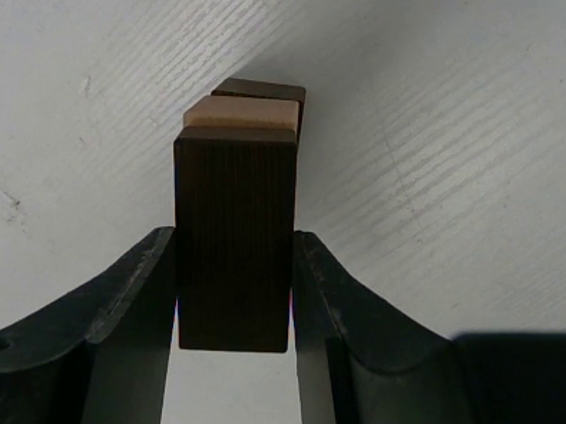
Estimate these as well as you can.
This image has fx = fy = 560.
Suppose a haze effect is added that grows stronger toward the bottom of the picture; which of the tan block seen at [241, 113] or the dark brown wood block seen at [234, 242] looks hazier?
(A) the dark brown wood block
(B) the tan block
Answer: A
If the picture were flipped upside down, would the dark brown wood block seen at [234, 242] be below the tan block seen at [241, 113]?
(A) yes
(B) no
Answer: B
